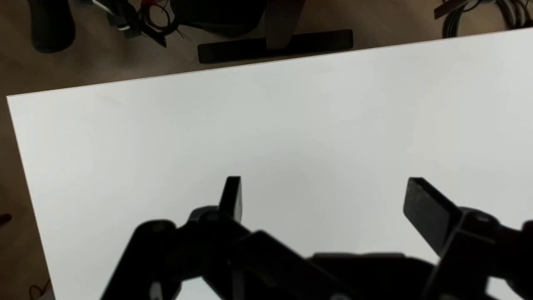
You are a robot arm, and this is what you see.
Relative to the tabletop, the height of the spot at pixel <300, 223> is 0.0 cm.
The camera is 52.9 cm above the tabletop.
